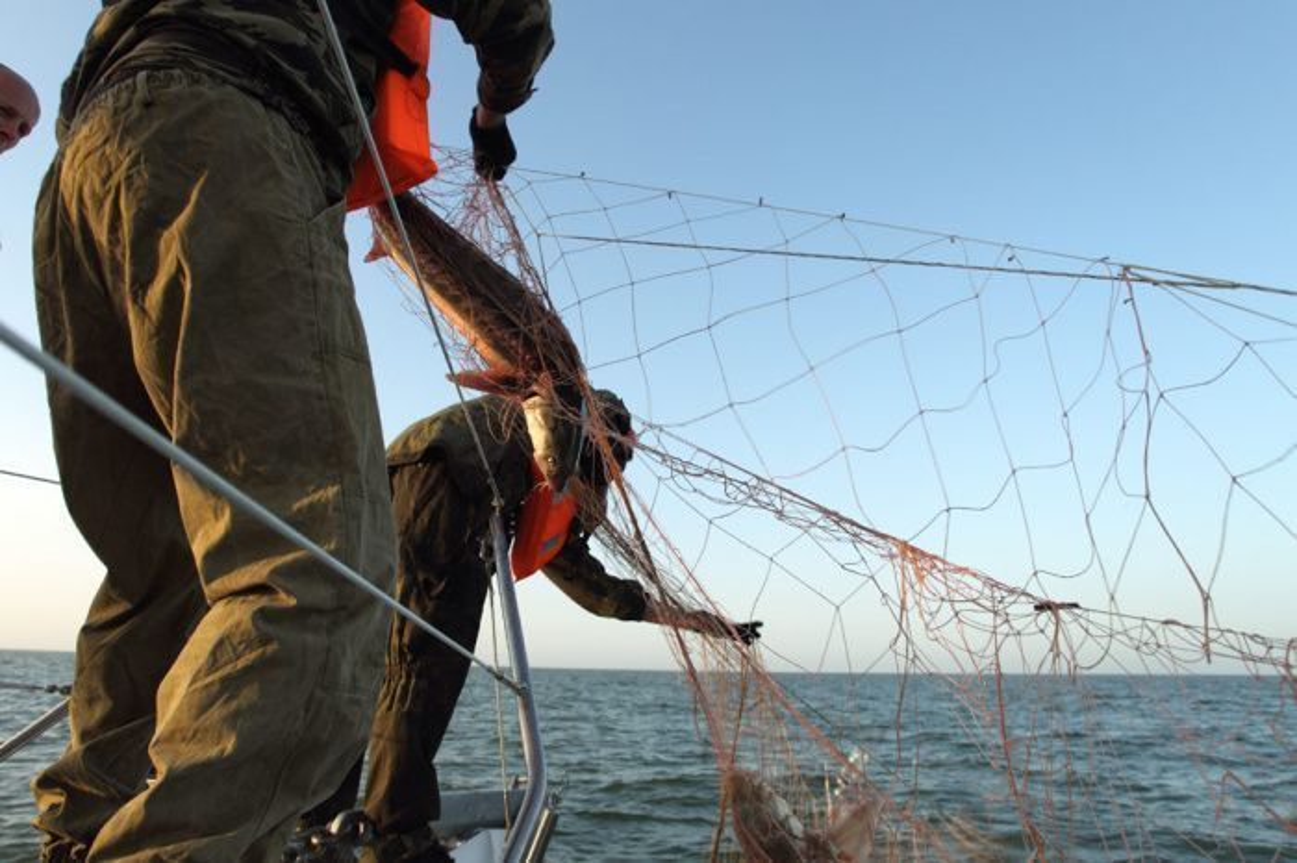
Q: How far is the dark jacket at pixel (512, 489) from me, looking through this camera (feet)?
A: 7.0 feet
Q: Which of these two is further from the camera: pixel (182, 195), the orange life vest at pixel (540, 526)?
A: The orange life vest at pixel (540, 526)
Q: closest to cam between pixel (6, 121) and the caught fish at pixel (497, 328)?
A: Pixel (6, 121)
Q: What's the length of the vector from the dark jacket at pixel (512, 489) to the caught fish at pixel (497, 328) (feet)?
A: 1.1 feet
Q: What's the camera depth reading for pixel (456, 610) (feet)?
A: 6.7 feet
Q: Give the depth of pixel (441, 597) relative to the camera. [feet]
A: 6.7 feet
